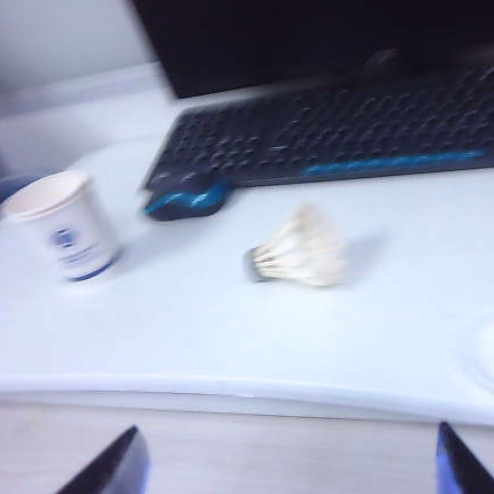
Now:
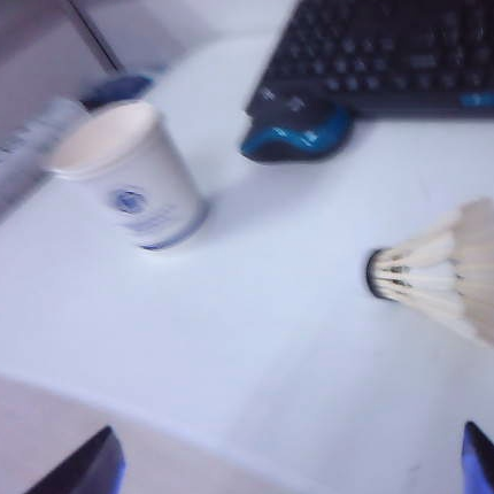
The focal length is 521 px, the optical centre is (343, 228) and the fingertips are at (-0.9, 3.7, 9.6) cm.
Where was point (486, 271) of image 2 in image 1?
[322, 251]
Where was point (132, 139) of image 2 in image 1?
[69, 190]
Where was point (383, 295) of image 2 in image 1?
[261, 274]
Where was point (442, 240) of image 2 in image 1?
[291, 237]
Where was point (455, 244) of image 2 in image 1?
[300, 239]
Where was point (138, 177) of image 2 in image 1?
[72, 219]
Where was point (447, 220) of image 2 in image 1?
[291, 223]
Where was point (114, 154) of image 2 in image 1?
[56, 200]
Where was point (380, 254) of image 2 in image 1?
[256, 251]
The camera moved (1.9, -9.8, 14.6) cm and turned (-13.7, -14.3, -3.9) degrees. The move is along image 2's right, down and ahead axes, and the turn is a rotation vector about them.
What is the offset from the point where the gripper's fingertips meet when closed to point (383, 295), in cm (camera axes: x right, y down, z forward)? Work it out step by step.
In image 1: (261, 274)
Lens distortion: small
With the camera's turn undone = (261, 274) rotated by (13.7, 14.3, 3.9) degrees = (394, 147)
Disparity in y = 147 − 295 = -148 px
Pixels from centre = 147 − 228 = -81 px
Depth = (focal length × move down − pixels from centre × move ahead) / disparity = (521 × (-9.8) − (-81) × 14.6) / (-148) = (-5105.8 − (-1182.6)) / (-148) = -3923.2 / (-148) = 26.5 cm
Right of the camera = (x − centre x) × depth / focal length = (383 − 343) × 26.5 / 521 = 2.0 cm
Down from the camera = (y − centre y) × depth / focal length = (295 − 228) × 26.5 / 521 = 3.4 cm
Offset = (right, down, depth) − fingertips = (2.0, 3.4, 26.5) − (-0.9, 3.7, 9.6) = (2.9, -0.3, 16.9) cm
Between the fingers? no
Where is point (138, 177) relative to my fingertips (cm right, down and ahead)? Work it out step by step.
In image 1: (72, 219)
Lens distortion: small
With the camera's turn undone = (72, 219) rotated by (13.7, 14.3, 3.9) degrees = (220, 84)
Disparity in y = 84 − 177 = -93 px
Pixels from centre = 84 − 228 = -144 px
Depth = (focal length × move down − pixels from centre × move ahead) / disparity = (521 × (-9.8) − (-144) × 14.6) / (-93) = (-5105.8 − (-2102.4)) / (-93) = -3003.4 / (-93) = 32.3 cm
Right of the camera = (x − centre x) × depth / focal length = (138 − 343) × 32.3 / 521 = -12.7 cm
Down from the camera = (y − centre y) × depth / focal length = (177 − 228) × 32.3 / 521 = -3.2 cm
Offset = (right, down, depth) − fingertips = (-12.7, -3.2, 32.3) − (-0.9, 3.7, 9.6) = (-11.8, -6.9, 22.7) cm
Between the fingers? no
